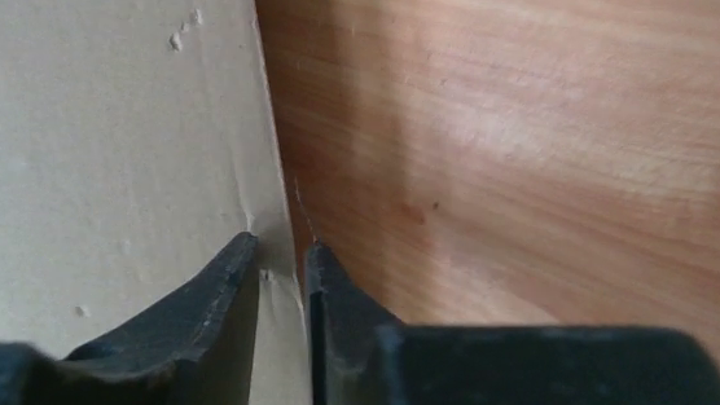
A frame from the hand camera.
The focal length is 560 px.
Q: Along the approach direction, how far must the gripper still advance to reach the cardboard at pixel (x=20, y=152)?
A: 2.0 cm.
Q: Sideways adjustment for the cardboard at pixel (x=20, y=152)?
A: 7.1 cm to the left.
